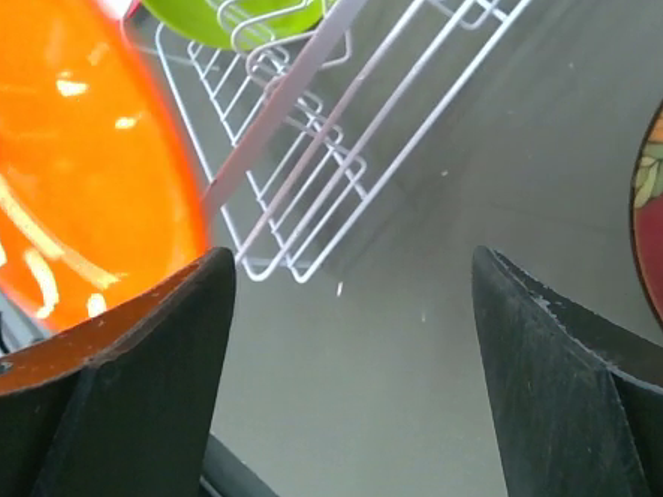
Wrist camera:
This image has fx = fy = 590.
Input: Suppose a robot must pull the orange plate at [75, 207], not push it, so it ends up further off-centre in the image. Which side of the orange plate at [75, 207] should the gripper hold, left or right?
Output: left
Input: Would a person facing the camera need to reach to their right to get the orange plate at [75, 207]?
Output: yes
